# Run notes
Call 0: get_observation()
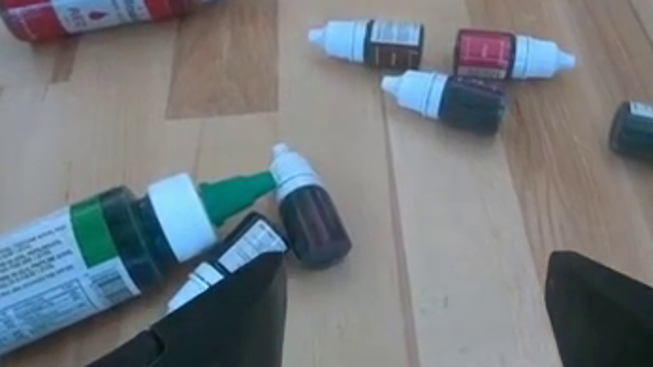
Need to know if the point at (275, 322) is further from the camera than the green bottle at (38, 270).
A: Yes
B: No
B
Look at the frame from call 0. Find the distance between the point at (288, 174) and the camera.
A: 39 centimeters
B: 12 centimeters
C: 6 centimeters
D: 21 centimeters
D
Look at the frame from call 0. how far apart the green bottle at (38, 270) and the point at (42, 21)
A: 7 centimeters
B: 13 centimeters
B
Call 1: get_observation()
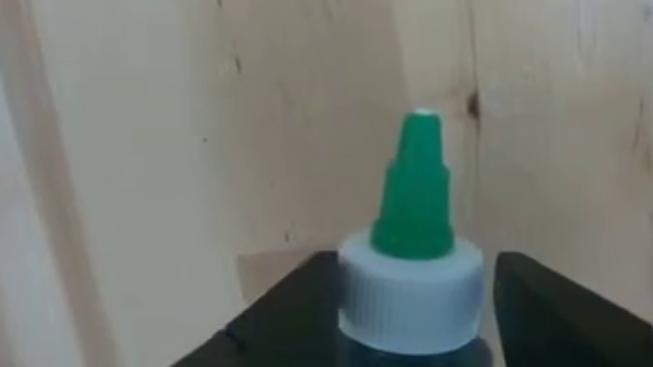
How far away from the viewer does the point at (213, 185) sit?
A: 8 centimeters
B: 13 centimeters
B
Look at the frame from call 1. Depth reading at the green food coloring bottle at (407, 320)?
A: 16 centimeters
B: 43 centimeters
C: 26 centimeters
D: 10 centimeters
D
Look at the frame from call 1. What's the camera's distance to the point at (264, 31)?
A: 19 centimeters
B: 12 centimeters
B
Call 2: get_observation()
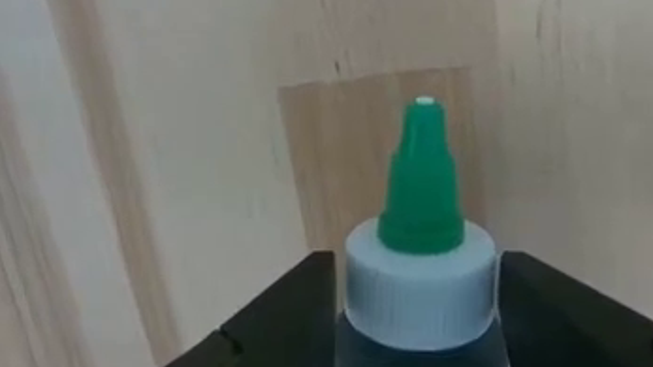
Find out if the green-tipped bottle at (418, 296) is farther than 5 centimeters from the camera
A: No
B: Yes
B
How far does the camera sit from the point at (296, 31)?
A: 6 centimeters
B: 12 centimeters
B
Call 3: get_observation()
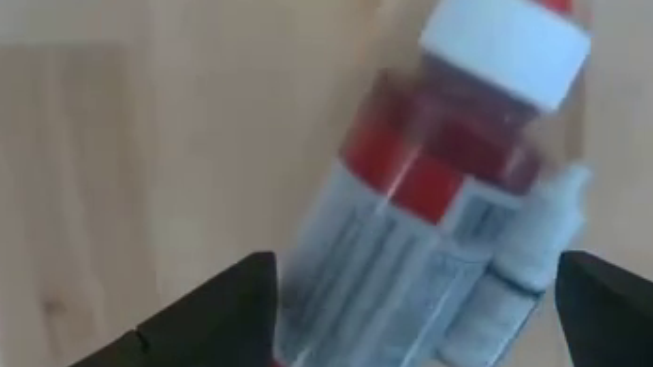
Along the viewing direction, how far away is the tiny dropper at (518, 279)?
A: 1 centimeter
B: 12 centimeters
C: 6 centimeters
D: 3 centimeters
B
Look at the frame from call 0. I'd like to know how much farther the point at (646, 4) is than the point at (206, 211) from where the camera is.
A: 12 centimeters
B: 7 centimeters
B
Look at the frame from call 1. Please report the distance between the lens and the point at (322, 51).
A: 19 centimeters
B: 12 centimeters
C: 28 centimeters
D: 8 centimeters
B
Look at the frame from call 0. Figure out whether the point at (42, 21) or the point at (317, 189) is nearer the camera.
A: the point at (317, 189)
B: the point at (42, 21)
A
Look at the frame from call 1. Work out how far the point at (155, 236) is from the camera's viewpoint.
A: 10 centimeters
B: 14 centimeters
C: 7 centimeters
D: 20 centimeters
B
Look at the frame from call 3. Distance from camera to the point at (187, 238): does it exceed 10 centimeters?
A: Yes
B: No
A
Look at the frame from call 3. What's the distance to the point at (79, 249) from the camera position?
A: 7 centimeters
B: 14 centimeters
B
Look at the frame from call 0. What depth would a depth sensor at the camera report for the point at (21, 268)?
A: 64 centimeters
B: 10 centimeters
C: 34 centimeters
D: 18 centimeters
D
